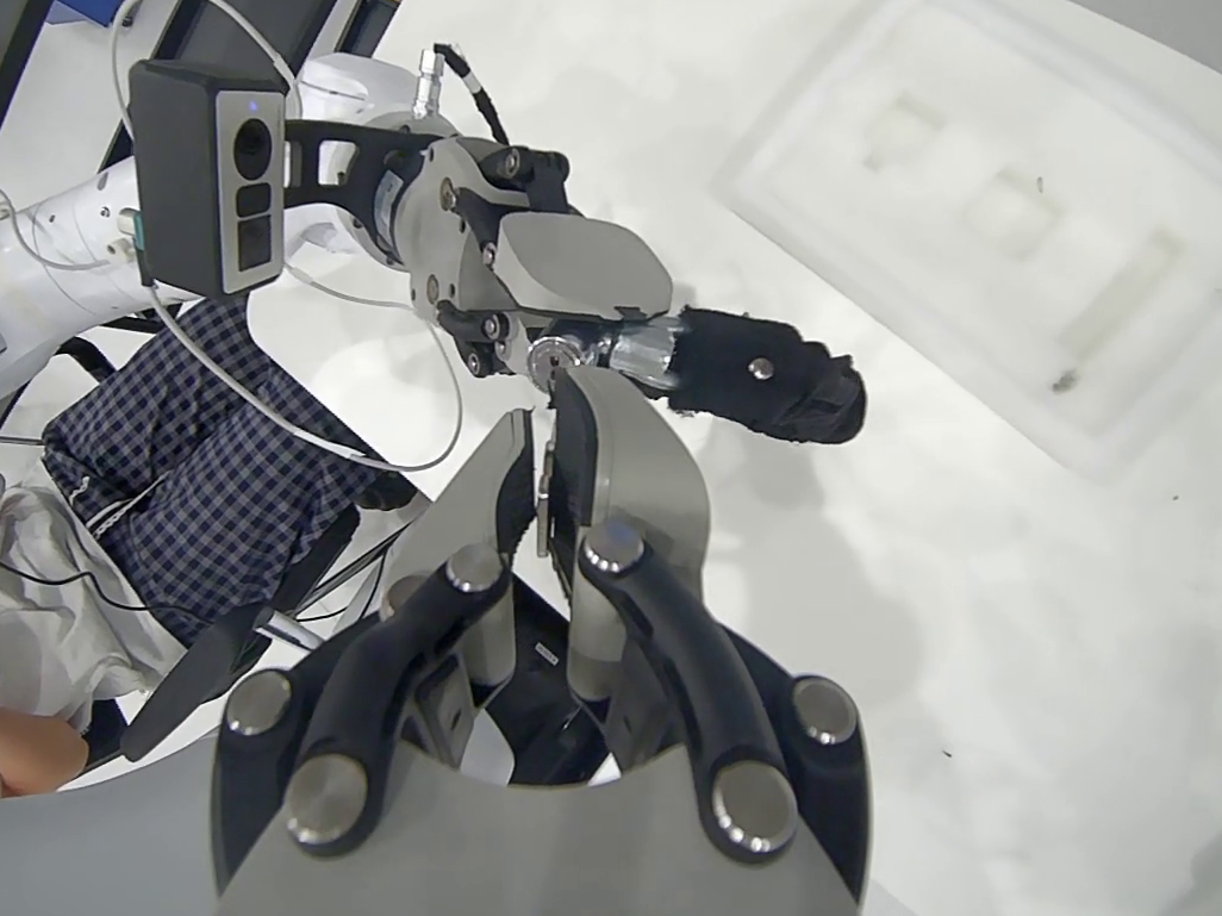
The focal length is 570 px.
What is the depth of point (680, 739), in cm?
6.6
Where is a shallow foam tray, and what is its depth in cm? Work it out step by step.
Pixel: (1048, 234)
Edges: (913, 344), (1119, 77)
Size in pixels = √((1119 − 913)² + (344 − 77)²) = 337 px
Actual size ≈ 22.3 cm
Distance from the camera = focal length × actual size / size in pixels = 570 × 22.3 / 337 = 37.7 cm
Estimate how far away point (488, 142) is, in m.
0.23
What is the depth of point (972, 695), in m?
0.39
